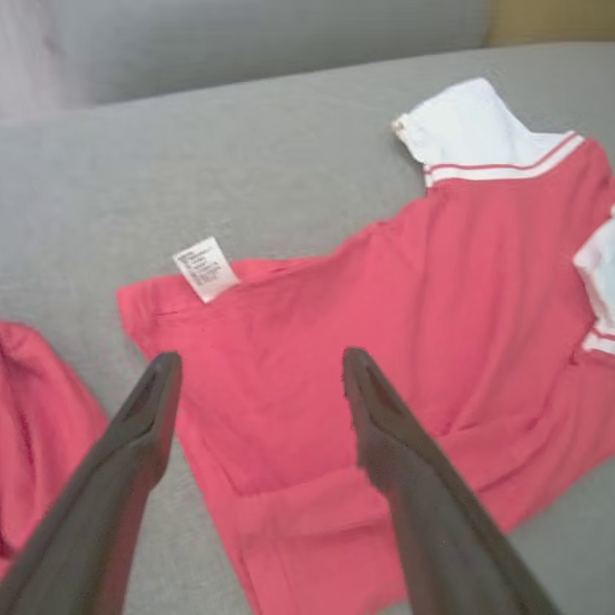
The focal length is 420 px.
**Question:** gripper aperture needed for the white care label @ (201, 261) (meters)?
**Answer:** That'd be about 0.025 meters.

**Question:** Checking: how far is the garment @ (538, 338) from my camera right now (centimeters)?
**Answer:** Roughly 27.6 centimeters from the viewpoint.

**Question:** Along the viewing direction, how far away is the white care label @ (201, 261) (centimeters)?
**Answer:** 23.3 centimeters, roughly.

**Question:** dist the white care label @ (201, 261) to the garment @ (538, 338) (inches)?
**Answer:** Straight line: 9.0 inches.

